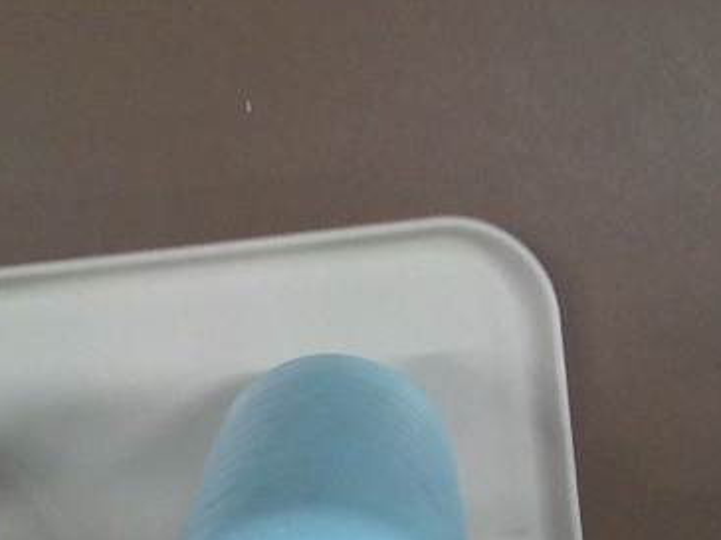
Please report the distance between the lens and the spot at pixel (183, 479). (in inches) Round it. It's about 10 inches away.
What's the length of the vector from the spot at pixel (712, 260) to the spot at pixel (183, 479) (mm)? It's about 184 millimetres.
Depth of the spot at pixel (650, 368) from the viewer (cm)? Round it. It's roughly 25 centimetres from the lens.
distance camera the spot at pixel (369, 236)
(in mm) It's about 242 millimetres away.
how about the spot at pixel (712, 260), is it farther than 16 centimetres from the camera Yes
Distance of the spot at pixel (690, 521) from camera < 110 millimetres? No
